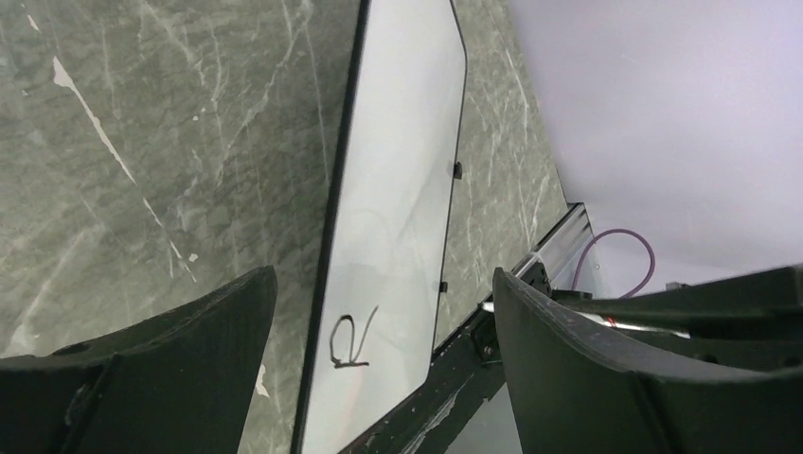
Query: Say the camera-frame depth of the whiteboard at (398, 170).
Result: Somewhere near 31.5 centimeters.
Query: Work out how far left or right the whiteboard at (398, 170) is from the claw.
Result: Roughly 0.3 centimeters to the right.
